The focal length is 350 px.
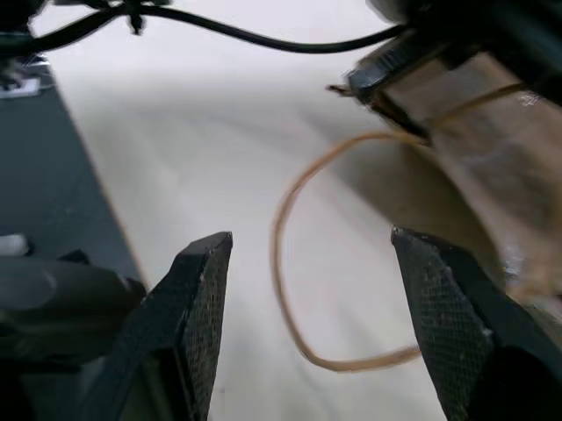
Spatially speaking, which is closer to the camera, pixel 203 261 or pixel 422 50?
pixel 203 261

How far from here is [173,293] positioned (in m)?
0.069

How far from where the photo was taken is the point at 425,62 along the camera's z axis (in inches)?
5.16

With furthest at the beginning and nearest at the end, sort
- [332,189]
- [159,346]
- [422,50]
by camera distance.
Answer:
1. [332,189]
2. [422,50]
3. [159,346]

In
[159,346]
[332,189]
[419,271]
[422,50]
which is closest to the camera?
[159,346]

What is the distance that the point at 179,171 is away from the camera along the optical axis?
0.764 ft

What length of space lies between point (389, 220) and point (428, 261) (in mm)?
131

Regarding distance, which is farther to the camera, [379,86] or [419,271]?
[379,86]

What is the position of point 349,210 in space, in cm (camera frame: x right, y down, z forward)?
(4.3, 0.0, 20.7)

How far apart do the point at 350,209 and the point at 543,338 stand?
0.504 ft

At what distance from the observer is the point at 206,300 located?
74 mm

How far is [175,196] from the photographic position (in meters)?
0.220

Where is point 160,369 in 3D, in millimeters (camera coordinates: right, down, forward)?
(-20, 27, 59)

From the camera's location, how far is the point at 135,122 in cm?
25.9

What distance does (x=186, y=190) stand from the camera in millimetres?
222

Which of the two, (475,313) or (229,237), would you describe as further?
(229,237)

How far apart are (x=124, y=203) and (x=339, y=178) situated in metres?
0.138

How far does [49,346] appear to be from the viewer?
32.6 cm

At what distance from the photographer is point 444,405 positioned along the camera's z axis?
71mm

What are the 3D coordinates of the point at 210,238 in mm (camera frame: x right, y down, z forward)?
(-18, 7, 94)

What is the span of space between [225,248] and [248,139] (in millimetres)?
163

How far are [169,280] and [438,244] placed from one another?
0.061 meters

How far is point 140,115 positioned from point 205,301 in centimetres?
22.8
